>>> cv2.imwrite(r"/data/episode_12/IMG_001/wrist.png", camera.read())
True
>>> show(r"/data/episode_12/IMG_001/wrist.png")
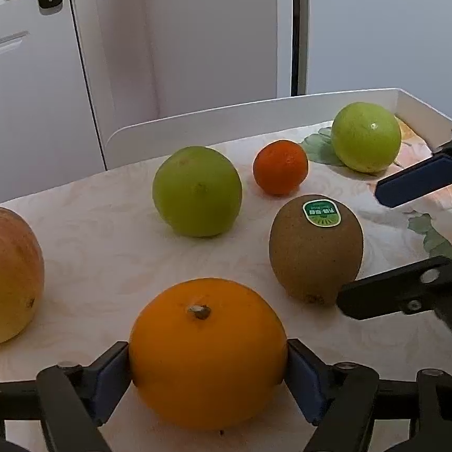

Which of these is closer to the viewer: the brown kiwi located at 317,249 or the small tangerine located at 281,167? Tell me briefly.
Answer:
It's the brown kiwi.
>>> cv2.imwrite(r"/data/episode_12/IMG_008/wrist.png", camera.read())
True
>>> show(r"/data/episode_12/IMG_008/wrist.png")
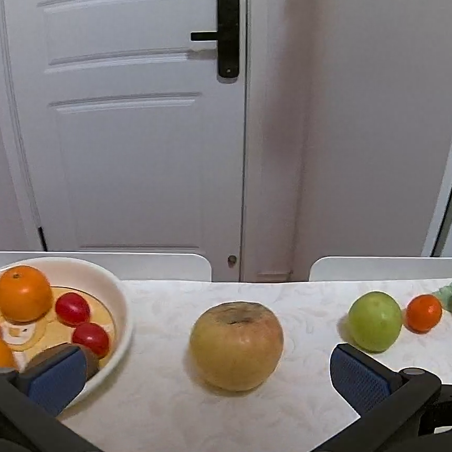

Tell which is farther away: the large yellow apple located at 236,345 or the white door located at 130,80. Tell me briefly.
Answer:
The more distant is the white door.
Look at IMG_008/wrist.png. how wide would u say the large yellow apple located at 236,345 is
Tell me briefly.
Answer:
Best guess: 7.3 centimeters.
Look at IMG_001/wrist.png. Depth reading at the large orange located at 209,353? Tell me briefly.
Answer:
The large orange located at 209,353 sits about 12.2 centimeters away.
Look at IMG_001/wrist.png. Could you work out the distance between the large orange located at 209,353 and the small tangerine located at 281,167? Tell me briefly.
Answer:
About 16.3 centimeters apart.
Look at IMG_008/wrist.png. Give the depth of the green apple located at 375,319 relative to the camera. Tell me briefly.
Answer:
The depth is 32.1 centimeters.
